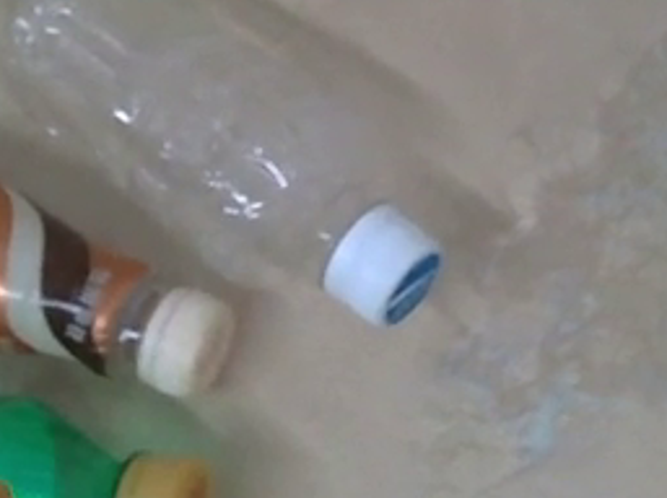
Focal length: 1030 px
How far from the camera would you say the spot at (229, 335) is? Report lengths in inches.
Estimated at 12.8 inches.

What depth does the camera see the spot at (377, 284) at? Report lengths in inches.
Depth: 11.2 inches.

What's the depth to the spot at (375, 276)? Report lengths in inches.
It's roughly 11.2 inches from the lens.

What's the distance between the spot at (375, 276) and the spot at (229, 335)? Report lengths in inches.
Around 2.5 inches.

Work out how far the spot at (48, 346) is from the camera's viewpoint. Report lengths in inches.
Around 12.7 inches.

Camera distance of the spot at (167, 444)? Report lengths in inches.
13.1 inches or so.

